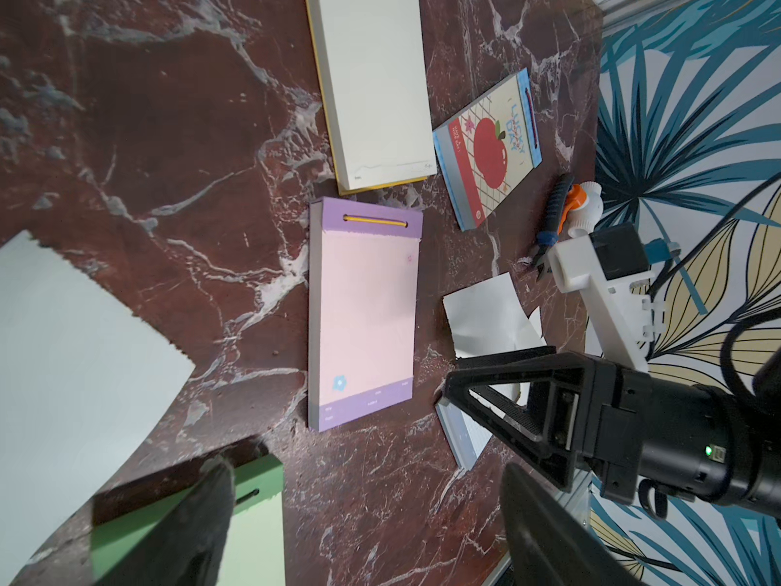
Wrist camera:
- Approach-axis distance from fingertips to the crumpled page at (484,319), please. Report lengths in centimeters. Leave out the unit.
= 22.7
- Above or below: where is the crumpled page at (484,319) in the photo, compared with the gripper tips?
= above
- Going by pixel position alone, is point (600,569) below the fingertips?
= yes
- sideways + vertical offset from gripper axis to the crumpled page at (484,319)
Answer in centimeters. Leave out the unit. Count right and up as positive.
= (+12.4, -8.8)
